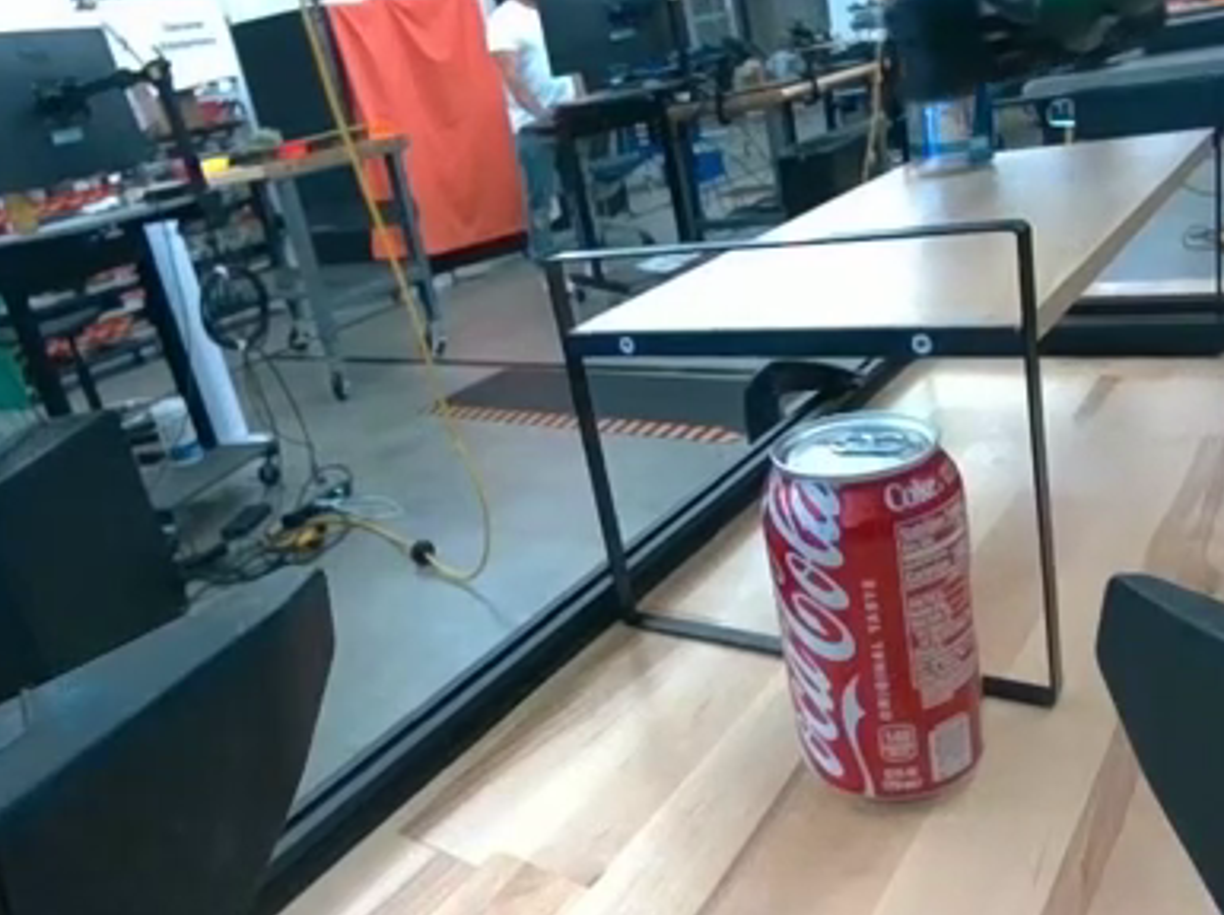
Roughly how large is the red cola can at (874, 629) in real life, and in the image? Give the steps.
Physical span: about 12.9 cm
Edges: (856, 411), (888, 797)
Span in pixels = sqrt((888 - 856)^2 + (797 - 411)^2) = 387 px
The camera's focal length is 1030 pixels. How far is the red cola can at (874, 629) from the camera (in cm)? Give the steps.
Distance = focal length * physical span / span in pixels = 1030 * 12.9 / 387 = 34.3 cm
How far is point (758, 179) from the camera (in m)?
5.001
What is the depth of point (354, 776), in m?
0.403
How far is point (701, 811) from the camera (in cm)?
36.7
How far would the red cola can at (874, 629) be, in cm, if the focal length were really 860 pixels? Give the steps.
Distance = focal length * physical span / span in pixels = 860 * 12.9 / 387 = 28.7 cm
